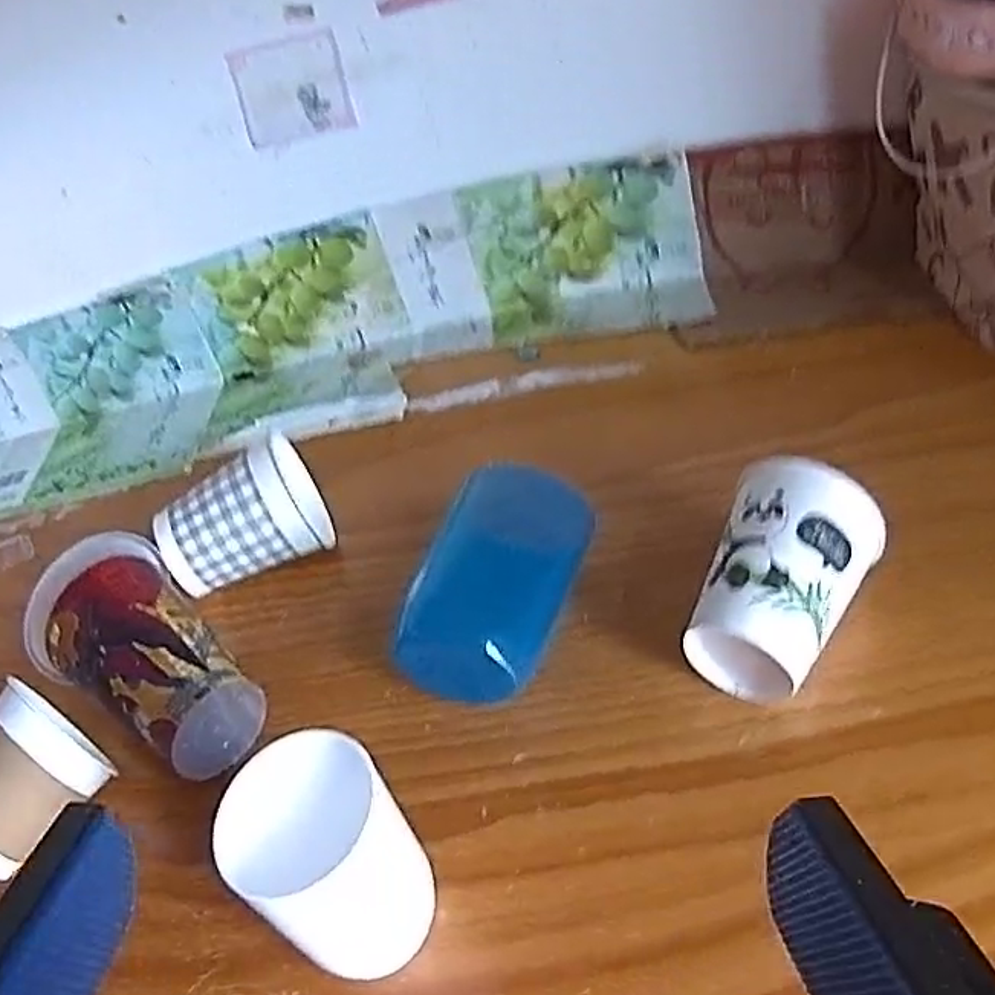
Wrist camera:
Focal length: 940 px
Query: Put a dot at the midpoint of the white cup at 317,847 and the blue cup at 486,598: is the white cup at 317,847 to the dot's left or right?
Result: left
Query: To set a block down between the white cup at 317,847 and the blue cup at 486,598 in the image, which side of the blue cup at 486,598 should it go on, left or right?
Result: left
